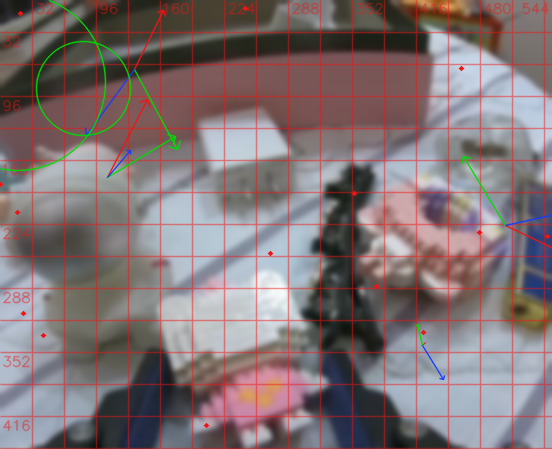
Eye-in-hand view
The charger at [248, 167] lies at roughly 17.1 cm from the camera.
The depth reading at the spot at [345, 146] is 20.2 cm.
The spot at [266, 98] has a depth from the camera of 20.5 cm.
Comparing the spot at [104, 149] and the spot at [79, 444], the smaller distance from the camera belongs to the spot at [79, 444].
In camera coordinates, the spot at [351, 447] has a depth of 8.1 cm.
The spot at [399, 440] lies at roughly 6.7 cm from the camera.
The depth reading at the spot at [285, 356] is 10.4 cm.
